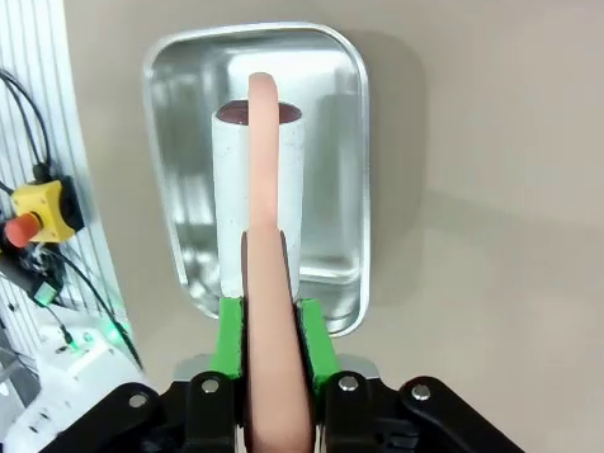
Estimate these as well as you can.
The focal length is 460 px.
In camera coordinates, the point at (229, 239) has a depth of 8.2 inches.
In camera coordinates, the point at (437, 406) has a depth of 3.9 inches.
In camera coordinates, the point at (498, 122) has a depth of 9.8 inches.
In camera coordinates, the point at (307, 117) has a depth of 11.2 inches.
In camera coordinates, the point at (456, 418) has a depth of 3.7 inches.
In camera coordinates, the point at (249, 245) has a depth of 6.5 inches.
